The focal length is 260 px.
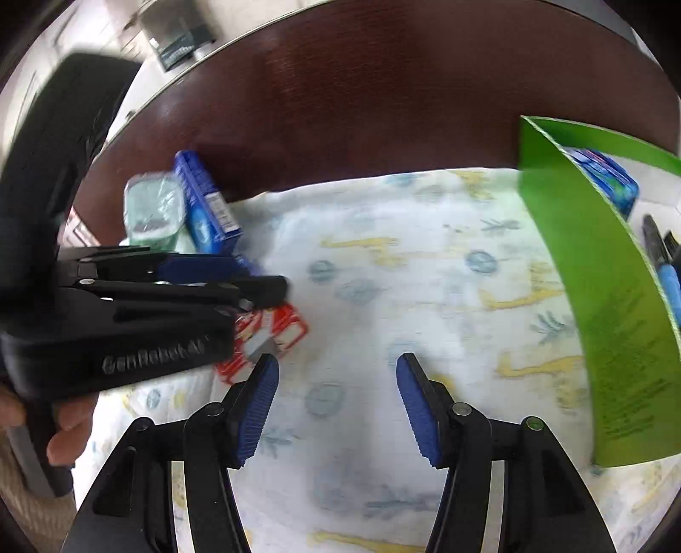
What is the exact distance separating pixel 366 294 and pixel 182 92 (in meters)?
0.213

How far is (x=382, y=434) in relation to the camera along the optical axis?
103 millimetres

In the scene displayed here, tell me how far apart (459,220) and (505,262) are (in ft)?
0.148

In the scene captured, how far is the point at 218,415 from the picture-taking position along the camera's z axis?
70 millimetres

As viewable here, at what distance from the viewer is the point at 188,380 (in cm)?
15.2

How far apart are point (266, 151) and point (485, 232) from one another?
17.1cm

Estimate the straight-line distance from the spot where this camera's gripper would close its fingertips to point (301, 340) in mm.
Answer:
28

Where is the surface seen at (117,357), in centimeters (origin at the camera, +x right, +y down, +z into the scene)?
(-5.6, 1.7, 4.7)

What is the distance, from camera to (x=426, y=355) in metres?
0.119

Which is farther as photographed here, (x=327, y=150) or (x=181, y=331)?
(x=327, y=150)

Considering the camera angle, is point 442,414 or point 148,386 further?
point 148,386

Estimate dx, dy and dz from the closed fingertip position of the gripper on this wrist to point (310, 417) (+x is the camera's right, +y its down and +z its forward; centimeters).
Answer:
(-1.5, 2.5, -1.3)

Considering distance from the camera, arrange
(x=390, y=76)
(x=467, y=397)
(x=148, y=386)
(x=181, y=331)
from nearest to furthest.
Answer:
(x=181, y=331), (x=467, y=397), (x=390, y=76), (x=148, y=386)

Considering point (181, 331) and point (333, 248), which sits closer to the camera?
point (181, 331)

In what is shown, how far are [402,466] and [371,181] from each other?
184 mm

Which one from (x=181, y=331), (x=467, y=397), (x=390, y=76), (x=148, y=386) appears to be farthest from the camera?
(x=148, y=386)

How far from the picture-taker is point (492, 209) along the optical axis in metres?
0.159

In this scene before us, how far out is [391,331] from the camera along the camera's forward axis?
0.434 ft

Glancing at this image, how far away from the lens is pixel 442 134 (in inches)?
5.87

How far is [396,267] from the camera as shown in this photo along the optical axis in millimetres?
155

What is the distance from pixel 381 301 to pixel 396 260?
0.098 feet

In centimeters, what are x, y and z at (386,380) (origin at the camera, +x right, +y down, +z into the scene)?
(2.2, 4.3, 11.8)

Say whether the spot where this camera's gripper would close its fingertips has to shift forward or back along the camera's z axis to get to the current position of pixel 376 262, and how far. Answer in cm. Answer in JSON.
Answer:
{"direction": "forward", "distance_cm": 3.3}

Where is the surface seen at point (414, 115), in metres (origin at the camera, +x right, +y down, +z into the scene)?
(0.051, -0.118, 0.143)

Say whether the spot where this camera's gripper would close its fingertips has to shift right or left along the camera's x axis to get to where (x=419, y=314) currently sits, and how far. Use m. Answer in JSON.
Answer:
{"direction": "right", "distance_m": 0.041}

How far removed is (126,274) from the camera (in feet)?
0.353

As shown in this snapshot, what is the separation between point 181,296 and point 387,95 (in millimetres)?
165
